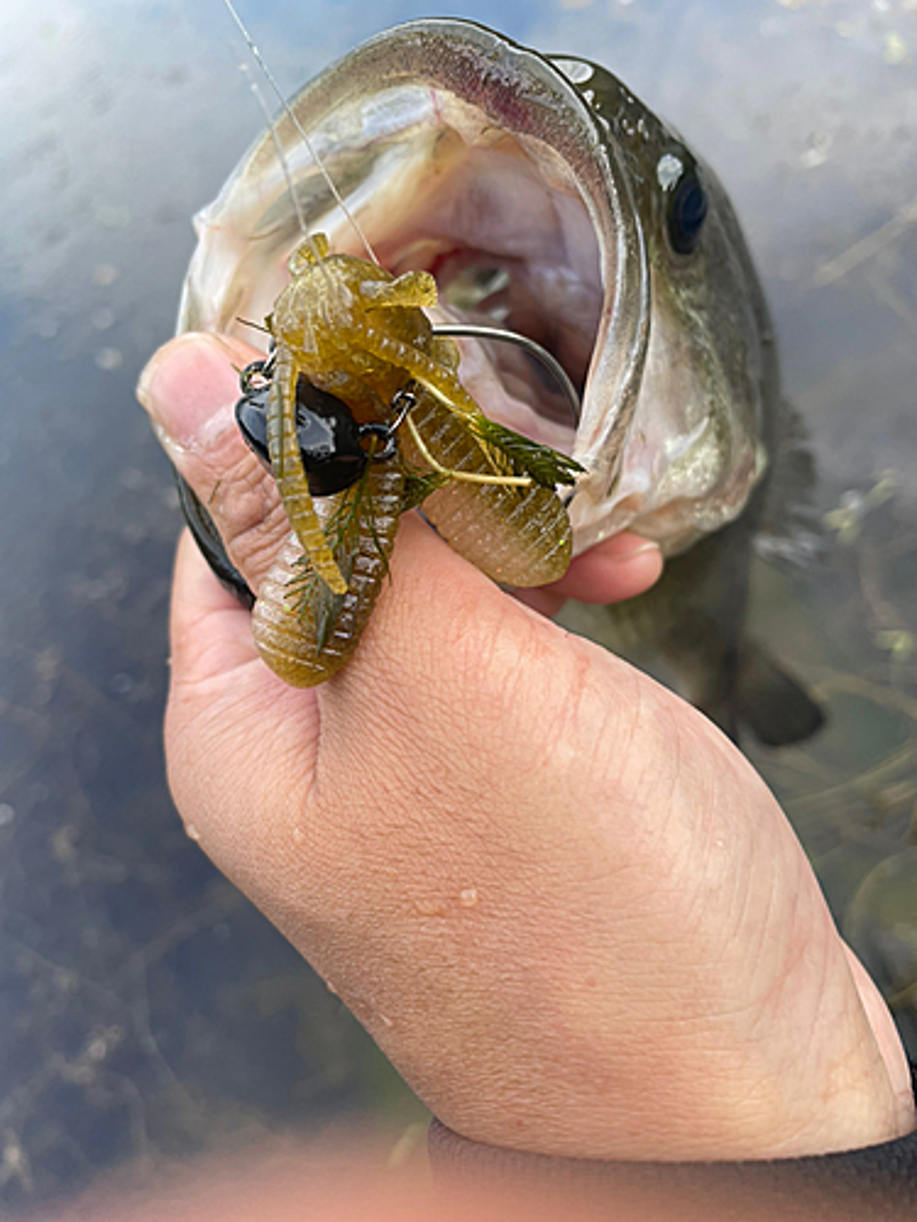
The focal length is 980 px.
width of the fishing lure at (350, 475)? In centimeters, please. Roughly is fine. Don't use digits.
five centimetres
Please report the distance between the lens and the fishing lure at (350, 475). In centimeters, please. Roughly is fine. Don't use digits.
fifteen centimetres
